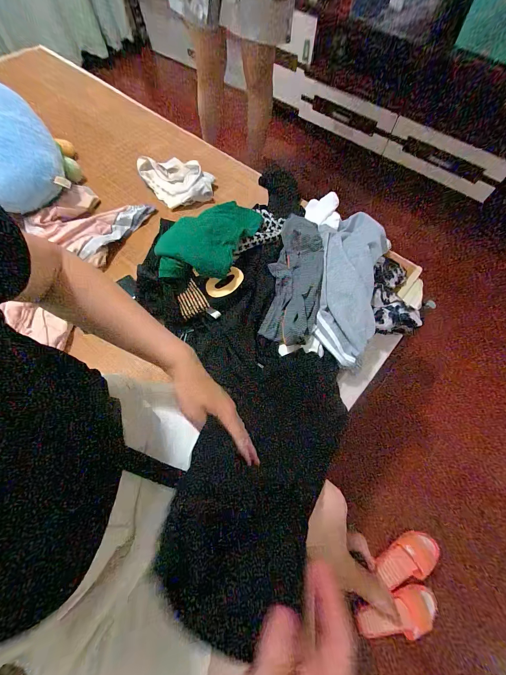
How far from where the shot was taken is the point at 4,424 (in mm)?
306

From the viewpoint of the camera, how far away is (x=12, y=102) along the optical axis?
73.1cm

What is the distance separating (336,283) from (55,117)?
126.7cm

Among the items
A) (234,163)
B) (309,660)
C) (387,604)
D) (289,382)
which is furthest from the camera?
(234,163)

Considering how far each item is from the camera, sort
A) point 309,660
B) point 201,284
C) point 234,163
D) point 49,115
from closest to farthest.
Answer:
point 309,660, point 201,284, point 234,163, point 49,115

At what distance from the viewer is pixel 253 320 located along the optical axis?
1.982 feet

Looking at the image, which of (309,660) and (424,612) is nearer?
(309,660)

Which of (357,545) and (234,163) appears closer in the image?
(357,545)

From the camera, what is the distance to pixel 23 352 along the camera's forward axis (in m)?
0.31

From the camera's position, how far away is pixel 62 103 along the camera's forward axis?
109.1cm

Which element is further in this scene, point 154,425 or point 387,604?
point 387,604

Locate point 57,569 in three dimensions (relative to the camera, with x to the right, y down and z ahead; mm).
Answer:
(-213, 254, 301)

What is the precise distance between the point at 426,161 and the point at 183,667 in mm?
1929

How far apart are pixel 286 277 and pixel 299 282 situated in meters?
0.03

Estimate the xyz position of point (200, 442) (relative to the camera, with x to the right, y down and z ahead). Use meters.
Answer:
(-0.066, 0.131, 0.344)

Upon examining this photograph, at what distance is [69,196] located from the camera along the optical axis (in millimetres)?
758

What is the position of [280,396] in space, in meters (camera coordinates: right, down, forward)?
(0.054, 0.114, 0.536)

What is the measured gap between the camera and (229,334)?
59.5 cm

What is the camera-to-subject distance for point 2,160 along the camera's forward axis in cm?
67.1

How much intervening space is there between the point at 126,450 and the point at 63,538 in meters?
0.10

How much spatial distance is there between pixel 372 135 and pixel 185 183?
1.19 metres

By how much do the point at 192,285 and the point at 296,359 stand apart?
27.8 centimetres

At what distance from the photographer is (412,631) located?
696 millimetres
